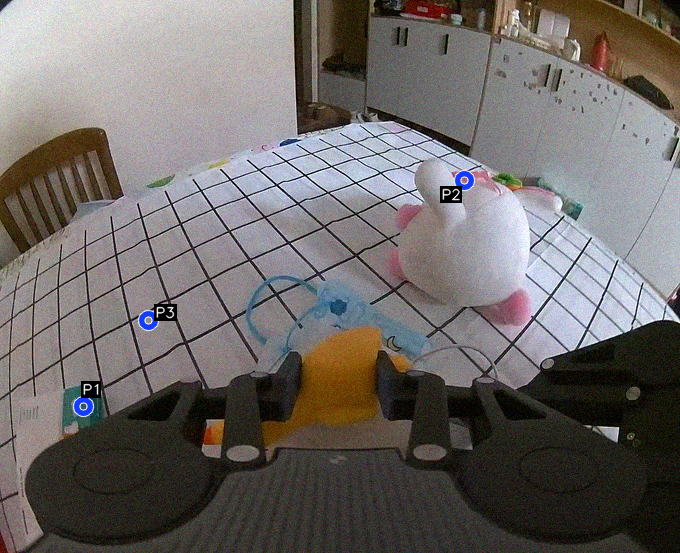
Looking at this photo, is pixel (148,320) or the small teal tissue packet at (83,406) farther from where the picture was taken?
pixel (148,320)
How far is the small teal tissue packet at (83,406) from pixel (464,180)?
11.5 in
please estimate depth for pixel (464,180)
7.6 in
